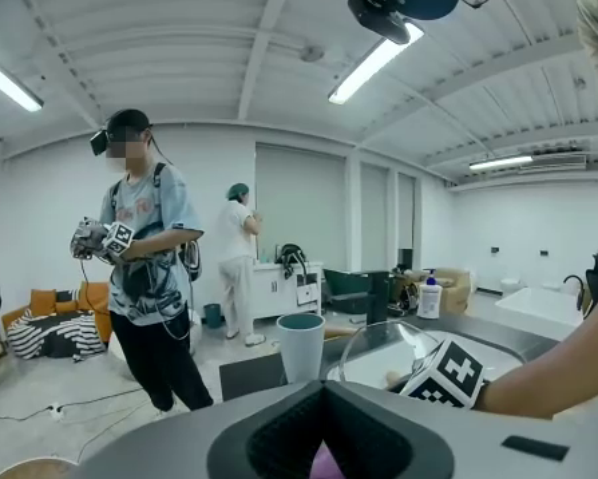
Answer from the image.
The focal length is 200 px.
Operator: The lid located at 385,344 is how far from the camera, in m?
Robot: ~0.42 m
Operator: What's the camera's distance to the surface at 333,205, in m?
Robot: ~3.40 m
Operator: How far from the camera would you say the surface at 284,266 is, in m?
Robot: ~2.34 m
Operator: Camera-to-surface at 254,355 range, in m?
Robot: ~1.70 m
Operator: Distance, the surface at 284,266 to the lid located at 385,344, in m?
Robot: ~1.96 m
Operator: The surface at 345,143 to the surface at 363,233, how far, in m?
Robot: ~1.62 m
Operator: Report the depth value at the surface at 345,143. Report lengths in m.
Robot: ~3.41 m
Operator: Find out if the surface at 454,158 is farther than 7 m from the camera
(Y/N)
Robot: N
